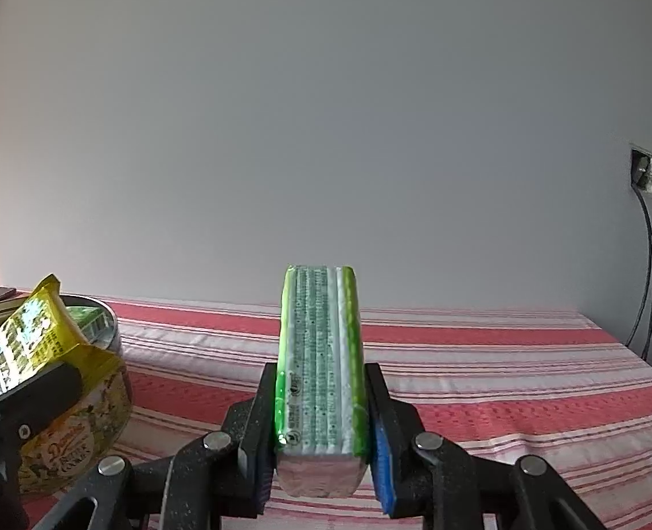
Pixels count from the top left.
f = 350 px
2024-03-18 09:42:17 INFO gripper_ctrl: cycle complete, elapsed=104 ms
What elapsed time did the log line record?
The log line recorded an elapsed time of 104 ms.
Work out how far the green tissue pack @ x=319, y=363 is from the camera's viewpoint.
about 10.2 centimetres
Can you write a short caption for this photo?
A black gripper holds a green and white packet above a striped cloth, next to a plain wall.
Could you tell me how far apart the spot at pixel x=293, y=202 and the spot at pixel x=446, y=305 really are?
about 24.8 centimetres
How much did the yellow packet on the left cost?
Can't tell from the photo.
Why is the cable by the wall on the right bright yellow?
The cable on the right isn't yellow; it's dark.
